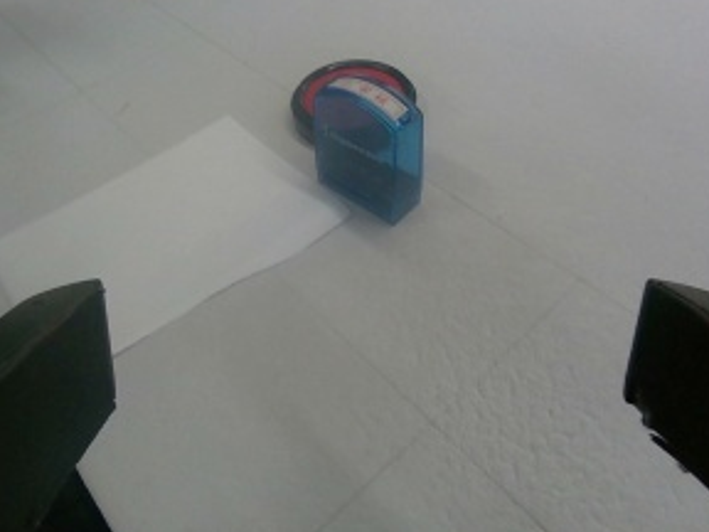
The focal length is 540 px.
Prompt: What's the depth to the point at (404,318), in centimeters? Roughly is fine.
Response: 22 cm

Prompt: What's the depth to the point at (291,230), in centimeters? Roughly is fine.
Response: 26 cm

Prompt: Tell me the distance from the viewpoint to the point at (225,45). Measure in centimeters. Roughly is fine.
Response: 36 cm

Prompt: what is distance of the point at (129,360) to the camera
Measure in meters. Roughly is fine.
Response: 0.22 m

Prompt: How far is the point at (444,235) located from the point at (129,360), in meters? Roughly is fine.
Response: 0.15 m

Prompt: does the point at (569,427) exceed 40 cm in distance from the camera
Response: no

